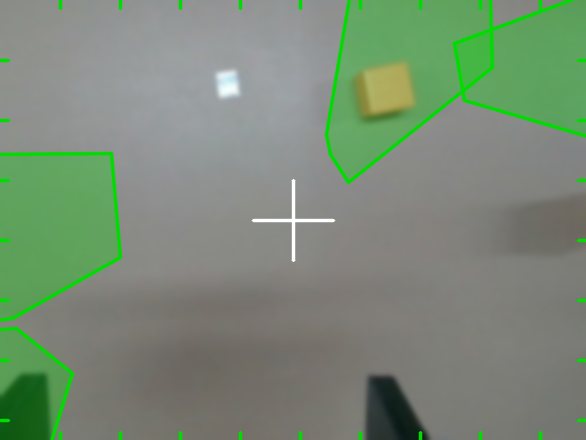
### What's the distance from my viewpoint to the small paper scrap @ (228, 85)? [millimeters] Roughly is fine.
Approximately 615 mm.

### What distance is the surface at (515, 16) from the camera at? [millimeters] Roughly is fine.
Estimated at 644 mm.

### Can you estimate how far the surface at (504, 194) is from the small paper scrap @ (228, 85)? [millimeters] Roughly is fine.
Roughly 352 mm.

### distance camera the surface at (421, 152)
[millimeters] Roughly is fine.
Depth: 650 mm.

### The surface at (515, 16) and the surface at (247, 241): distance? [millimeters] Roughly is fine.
About 411 mm.

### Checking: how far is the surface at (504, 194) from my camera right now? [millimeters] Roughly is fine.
Somewhere near 666 mm.

